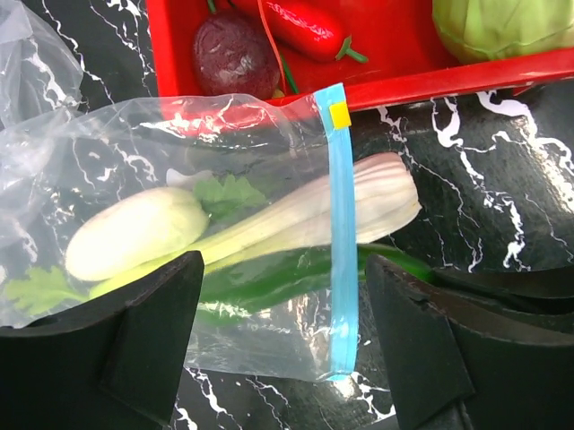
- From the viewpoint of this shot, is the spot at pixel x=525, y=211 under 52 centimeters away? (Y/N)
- Y
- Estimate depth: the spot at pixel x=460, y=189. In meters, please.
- About 0.267 meters.
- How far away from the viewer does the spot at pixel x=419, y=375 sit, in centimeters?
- It's 9.4 centimeters away.
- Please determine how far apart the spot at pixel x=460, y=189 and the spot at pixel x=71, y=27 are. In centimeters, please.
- I get 36.0 centimeters.
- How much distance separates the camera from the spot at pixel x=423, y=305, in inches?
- The camera is 3.6 inches from the spot at pixel x=423, y=305.
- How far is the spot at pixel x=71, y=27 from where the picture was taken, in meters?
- Its depth is about 0.308 meters.
